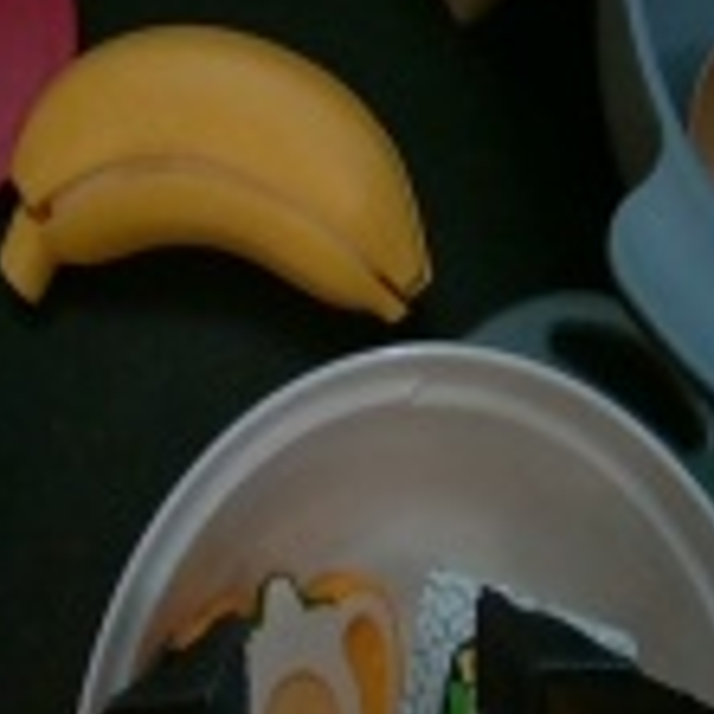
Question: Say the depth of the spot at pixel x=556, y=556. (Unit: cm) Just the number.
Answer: 19.9

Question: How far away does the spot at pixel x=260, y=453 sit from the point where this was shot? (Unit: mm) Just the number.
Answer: 175

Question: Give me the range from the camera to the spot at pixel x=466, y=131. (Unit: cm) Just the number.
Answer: 24.9

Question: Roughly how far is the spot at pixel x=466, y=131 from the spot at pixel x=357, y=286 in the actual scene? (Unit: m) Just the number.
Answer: 0.048

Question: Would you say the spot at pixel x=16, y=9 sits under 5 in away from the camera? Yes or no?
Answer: no

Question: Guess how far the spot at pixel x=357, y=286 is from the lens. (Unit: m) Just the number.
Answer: 0.220

